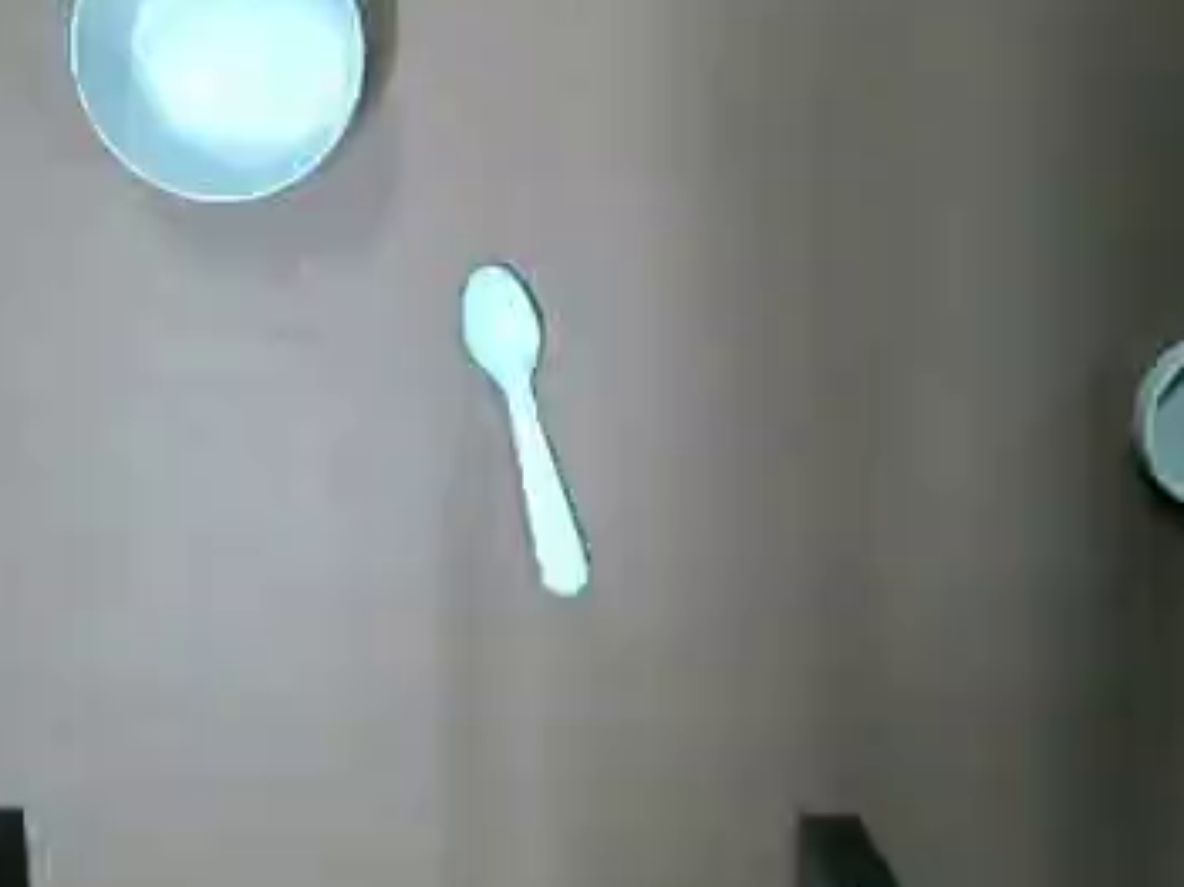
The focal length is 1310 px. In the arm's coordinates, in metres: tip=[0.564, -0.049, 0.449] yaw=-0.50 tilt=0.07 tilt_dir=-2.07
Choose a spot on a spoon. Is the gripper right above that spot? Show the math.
Spoon: at (500, 325)
Going straight down, the gripper lands at: (486, 328)
Error right in the picture: about 0.006 m
Error up in the picture: about 0.001 m
Picture right, in the arm's axes = (cos(yaw), sin(yaw)) = (cos(-0.50), sin(-0.50)) = (0.878, -0.479)
Picture up, in the arm's axes = (-sin(yaw), cos(yaw)) = (0.479, 0.878)
Move = error right * picture right + error up * picture up = 0.006 * (0.878, -0.479) + 0.001 * (0.479, 0.878) = (0.006, -0.002) m
New position = tip + move = (0.564, -0.049) + (0.006, -0.002) = (0.570, -0.051) m
Distance to move = sqrt(0.006^2 + (-0.002)^2) = 0.006 m
Lined up (within 0.02 m)? 0.006 < 0.02, so yes
